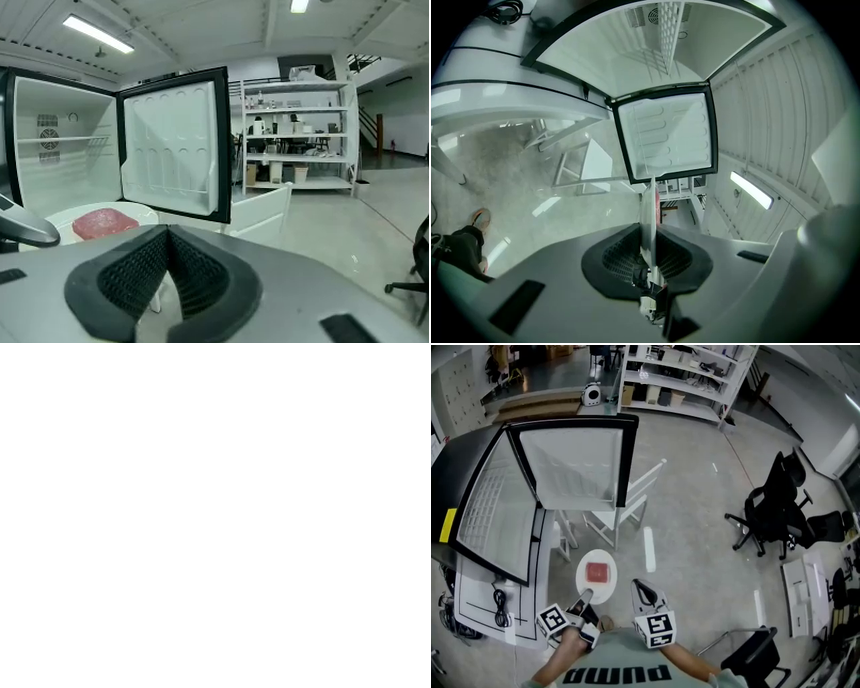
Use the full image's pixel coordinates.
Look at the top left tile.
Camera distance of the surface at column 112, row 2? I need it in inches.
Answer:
43.9 in
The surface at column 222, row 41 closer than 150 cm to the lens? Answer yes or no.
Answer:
no
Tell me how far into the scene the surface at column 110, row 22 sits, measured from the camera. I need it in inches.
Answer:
56.5 in
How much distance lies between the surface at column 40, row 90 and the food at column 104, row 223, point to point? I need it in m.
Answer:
0.464 m
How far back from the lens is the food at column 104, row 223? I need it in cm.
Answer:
15.5 cm
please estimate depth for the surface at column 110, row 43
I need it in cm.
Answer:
160.8 cm
